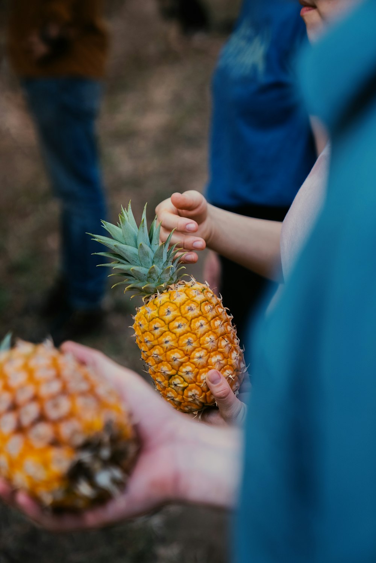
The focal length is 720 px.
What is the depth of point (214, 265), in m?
1.086
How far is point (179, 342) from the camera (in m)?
0.763
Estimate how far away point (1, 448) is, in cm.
57.5
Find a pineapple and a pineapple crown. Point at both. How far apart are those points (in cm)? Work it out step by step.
Pineapple: pixel (173, 316), depth: about 76.5 cm
Pineapple crown: pixel (140, 254), depth: about 78.9 cm
Gap across the image: about 7.6 cm
Depth gap = 78.9 - 76.5 = 2.4 cm
Distance = sqrt(gap across the image^2 + depth gap^2) = sqrt(7.6^2 + 2.4^2) = 8.0 cm
